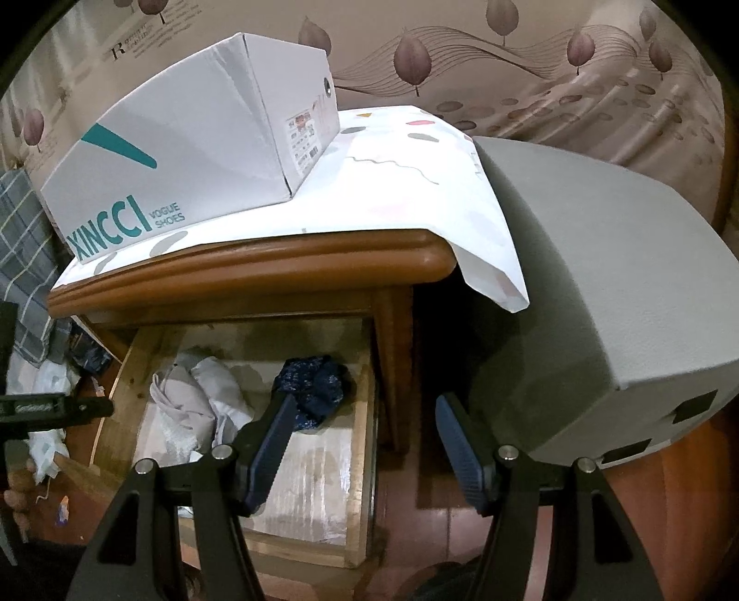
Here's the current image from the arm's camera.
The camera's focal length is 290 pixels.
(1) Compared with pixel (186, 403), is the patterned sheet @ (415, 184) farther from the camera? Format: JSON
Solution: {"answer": false}
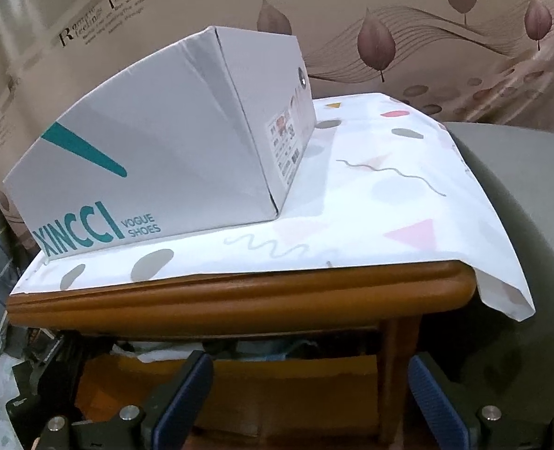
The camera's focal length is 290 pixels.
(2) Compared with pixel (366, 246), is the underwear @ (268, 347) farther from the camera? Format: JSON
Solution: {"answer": true}
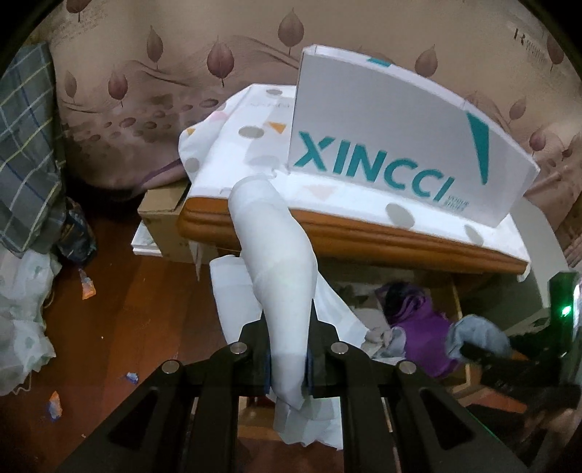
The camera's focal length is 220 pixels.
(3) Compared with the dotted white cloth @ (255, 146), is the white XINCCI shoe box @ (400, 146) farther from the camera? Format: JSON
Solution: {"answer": false}
